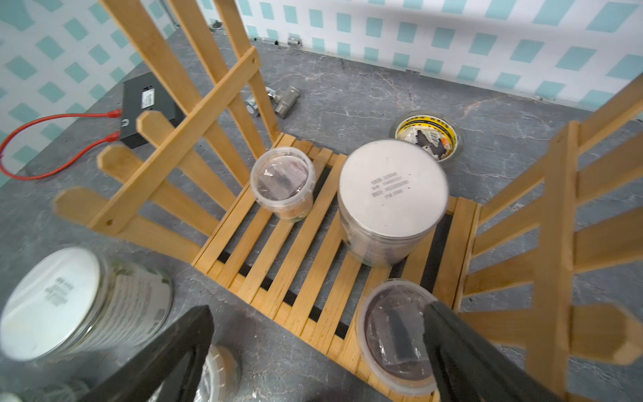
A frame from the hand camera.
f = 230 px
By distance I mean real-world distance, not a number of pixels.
I'm wondering how far the spot at (59, 261) is from the spot at (154, 123). Answer: 6.2 inches
I'm wondering how far the spot at (323, 101) is from the spot at (376, 44). Answer: 6.5 inches
I'm wondering how far the spot at (118, 82) is from the spot at (548, 309). Answer: 29.4 inches
